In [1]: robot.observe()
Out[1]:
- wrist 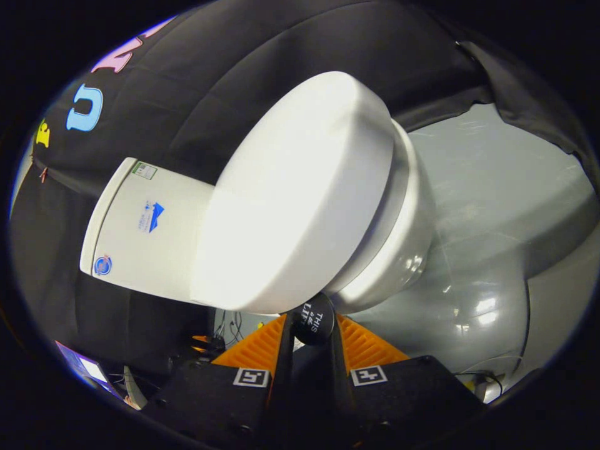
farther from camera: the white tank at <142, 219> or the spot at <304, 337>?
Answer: The white tank at <142, 219>.
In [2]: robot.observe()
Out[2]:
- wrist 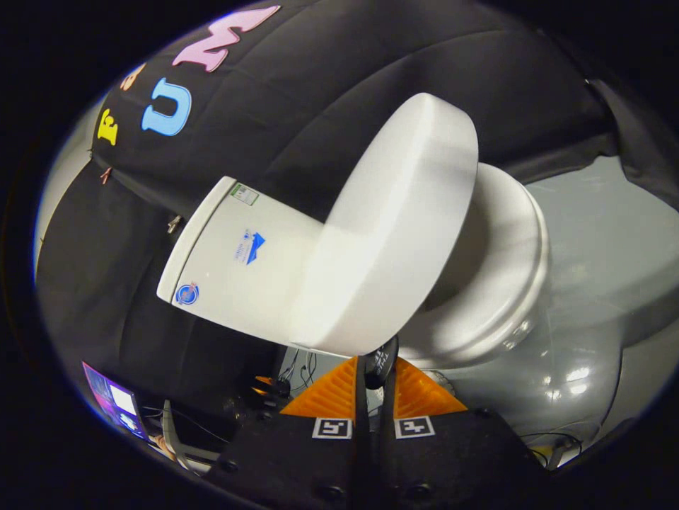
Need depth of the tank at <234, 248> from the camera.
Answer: 0.459 m.
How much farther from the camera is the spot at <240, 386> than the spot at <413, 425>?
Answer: 0.983 m.
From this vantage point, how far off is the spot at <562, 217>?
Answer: 0.329 m.
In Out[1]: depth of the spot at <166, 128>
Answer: 0.542 m.
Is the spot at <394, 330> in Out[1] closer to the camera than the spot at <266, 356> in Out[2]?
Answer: Yes.
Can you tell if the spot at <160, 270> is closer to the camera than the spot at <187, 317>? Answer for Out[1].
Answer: Yes.
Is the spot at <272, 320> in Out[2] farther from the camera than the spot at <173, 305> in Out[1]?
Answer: No.
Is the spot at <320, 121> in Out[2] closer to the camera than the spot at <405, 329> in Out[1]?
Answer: No.
